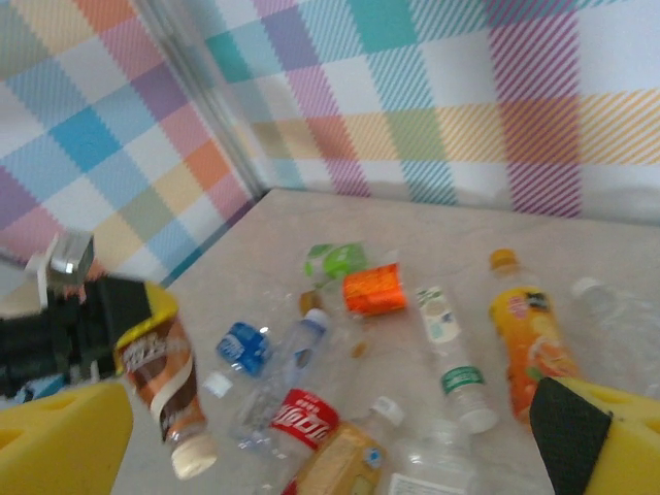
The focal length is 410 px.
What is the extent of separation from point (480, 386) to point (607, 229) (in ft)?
0.94

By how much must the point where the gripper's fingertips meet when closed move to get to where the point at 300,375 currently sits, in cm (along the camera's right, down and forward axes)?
(-3.2, 12.4, 41.6)

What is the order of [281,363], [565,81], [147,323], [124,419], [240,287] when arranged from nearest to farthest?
1. [124,419]
2. [147,323]
3. [565,81]
4. [281,363]
5. [240,287]

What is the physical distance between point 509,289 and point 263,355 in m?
0.31

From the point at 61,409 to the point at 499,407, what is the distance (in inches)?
15.82

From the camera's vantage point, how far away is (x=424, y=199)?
691mm

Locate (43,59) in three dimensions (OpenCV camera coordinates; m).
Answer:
(-0.462, -0.311, 0.659)

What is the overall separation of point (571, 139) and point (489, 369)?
287 mm

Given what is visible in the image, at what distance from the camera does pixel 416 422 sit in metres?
0.41

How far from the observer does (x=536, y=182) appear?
54.0 centimetres

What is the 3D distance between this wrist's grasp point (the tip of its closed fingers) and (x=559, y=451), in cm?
4.9

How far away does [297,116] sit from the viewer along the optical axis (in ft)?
2.43

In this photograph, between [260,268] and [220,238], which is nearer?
[260,268]

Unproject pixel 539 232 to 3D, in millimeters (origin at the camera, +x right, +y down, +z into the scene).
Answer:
(285, -22, 535)

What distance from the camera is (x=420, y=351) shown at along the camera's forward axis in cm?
47.4

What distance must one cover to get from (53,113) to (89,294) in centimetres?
51.3

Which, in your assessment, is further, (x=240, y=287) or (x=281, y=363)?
(x=240, y=287)

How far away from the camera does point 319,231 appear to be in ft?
2.45

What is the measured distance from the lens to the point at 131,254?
81.4 centimetres

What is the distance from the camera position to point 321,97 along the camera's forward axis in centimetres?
67.6

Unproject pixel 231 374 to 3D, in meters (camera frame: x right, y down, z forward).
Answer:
(-0.130, 0.175, 0.563)

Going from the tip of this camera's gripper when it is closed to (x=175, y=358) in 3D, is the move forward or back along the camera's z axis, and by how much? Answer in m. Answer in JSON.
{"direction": "forward", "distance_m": 0.239}

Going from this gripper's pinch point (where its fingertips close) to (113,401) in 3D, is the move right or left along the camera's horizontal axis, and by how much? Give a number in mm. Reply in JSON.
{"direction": "left", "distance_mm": 47}

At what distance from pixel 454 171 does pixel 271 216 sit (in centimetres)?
40.2

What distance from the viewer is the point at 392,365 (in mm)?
475

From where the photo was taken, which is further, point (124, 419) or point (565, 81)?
point (565, 81)

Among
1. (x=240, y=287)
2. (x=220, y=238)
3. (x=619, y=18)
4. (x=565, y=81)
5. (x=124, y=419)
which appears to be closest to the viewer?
(x=124, y=419)
